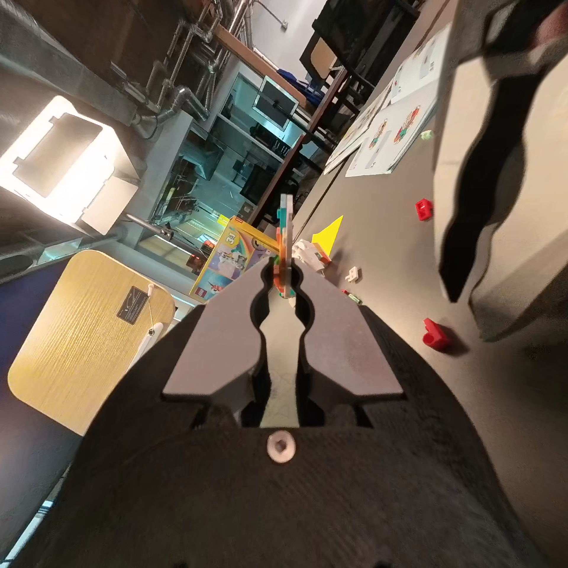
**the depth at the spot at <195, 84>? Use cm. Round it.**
460 centimeters

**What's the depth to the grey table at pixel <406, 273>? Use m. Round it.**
0.18 meters

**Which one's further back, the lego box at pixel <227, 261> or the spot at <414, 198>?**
the lego box at pixel <227, 261>

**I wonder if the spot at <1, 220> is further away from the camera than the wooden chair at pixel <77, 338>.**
yes

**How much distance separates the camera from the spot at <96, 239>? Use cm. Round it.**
415 centimeters

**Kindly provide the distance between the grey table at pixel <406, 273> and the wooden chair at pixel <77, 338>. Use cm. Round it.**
60 centimeters

